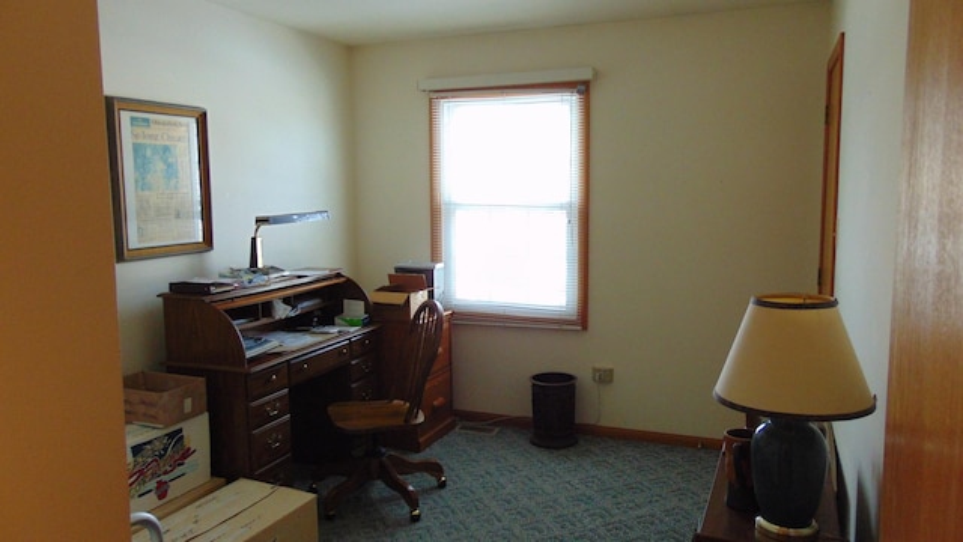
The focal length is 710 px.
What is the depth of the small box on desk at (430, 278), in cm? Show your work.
Edges: (393, 270), (444, 270)
Real size: about 30.5 cm
Apparent size = 444 - 393 = 51 px
Depth = focal length * real size / apparent size = 710 * 30.5 / 51 = 424.6 cm
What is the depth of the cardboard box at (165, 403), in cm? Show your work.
Edges: (123, 400), (207, 400)
Real size: about 33.7 cm
Apparent size = 207 - 123 = 84 px
Depth = focal length * real size / apparent size = 710 * 33.7 / 84 = 284.8 cm
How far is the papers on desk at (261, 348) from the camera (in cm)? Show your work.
Edges: (243, 345), (280, 345)
Real size: about 17.2 cm
Apparent size = 280 - 243 = 37 px
Depth = focal length * real size / apparent size = 710 * 17.2 / 37 = 330.1 cm
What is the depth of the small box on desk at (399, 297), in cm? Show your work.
Edges: (369, 295), (430, 295)
Real size: about 34.4 cm
Apparent size = 430 - 369 = 61 px
Depth = focal length * real size / apparent size = 710 * 34.4 / 61 = 400.4 cm
